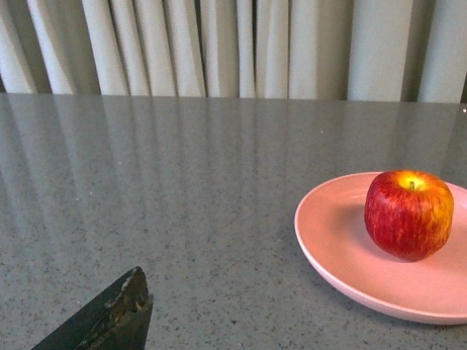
Input: If the image is split into two equal columns numbered 0 and 1 from the right, which holds the apple, column 1 or column 0?
Output: column 0
Input: Taking rightward in the camera view as positive, is the sideways position of the apple minus that of the gripper negative or positive?
Output: positive
